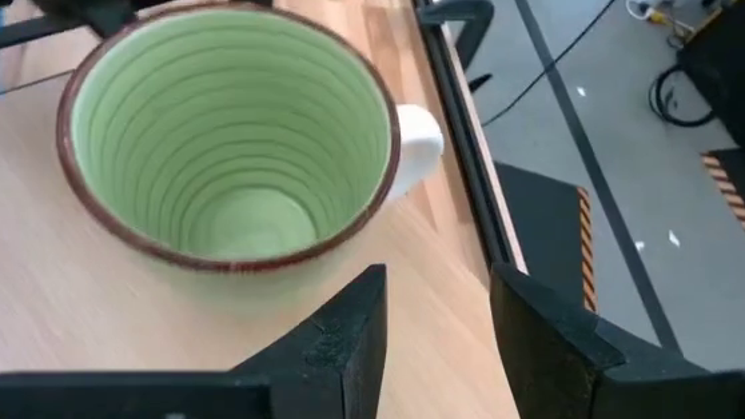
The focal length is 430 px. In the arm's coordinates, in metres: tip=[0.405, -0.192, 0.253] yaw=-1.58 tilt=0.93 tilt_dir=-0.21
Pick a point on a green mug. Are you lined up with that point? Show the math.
Green mug: at (196, 154)
Spot straight below the gripper: (361, 365)
Gap right in the image ≈ -0.080 m
Gap up in the image ≈ 0.061 m
Image right, in the arm's axes = (cos(yaw), sin(yaw)) = (cos(-1.58), sin(-1.58)) = (-0.009, -1.000)
Image up, in the arm's axes = (-sin(yaw), cos(yaw)) = (1.000, -0.009)
Move = gap right · image right + gap up · image up = -0.080 · (-0.009, -1.000) + 0.061 · (1.000, -0.009) = (0.062, 0.079) m
Target = tip + move = (0.405, -0.192) + (0.062, 0.079) = (0.467, -0.113) m
Length of the move = √(0.062² + 0.079²) = 0.100 m
Lined up (within 0.02 m)? 0.100 ≥ 0.02, so no
